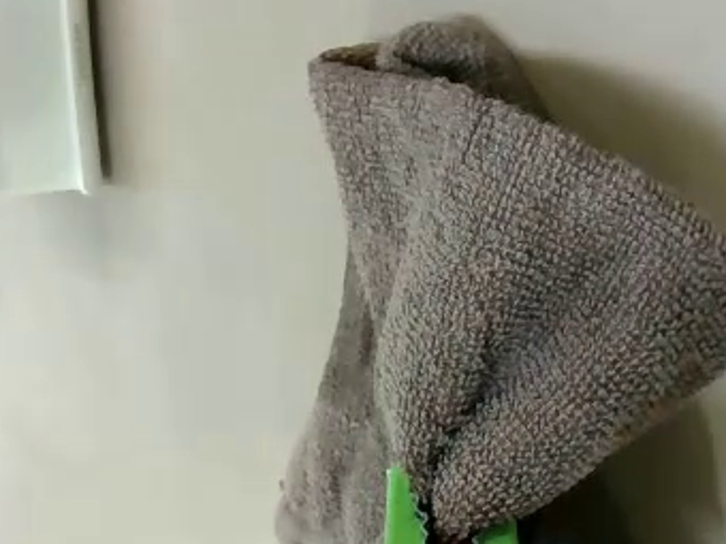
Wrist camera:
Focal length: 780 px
When the cloth seen at (x=519, y=306) and point (x=598, y=9) are compared by camera distance, the farther is point (x=598, y=9).
The distance between the lens and point (x=440, y=393) is 13 cm.
The range from the camera to point (x=554, y=90) is 16 cm.
In terms of distance to the camera, between point (x=660, y=272) and point (x=616, y=107) the larger belongs to point (x=616, y=107).
